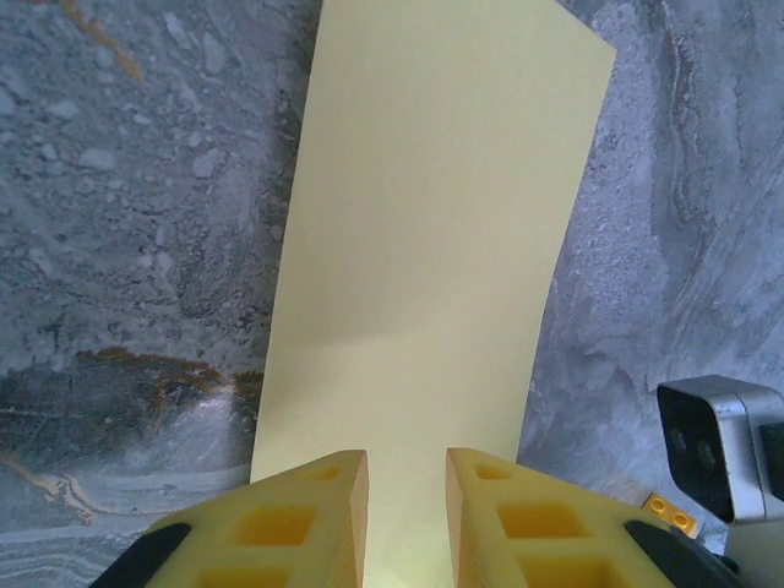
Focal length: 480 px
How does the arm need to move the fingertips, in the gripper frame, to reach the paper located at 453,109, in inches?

Right: 0.4in / up: 2.5in / forward: 1.9in

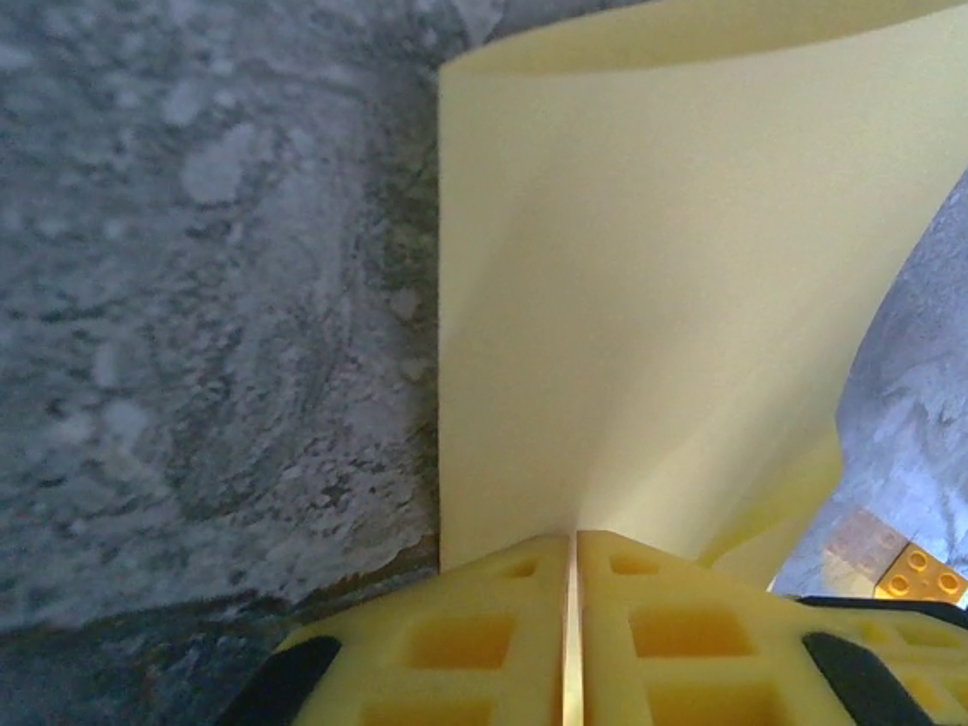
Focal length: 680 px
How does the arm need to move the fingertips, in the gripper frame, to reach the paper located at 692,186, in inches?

Right: 0.5in / up: 2.1in / forward: 0.1in

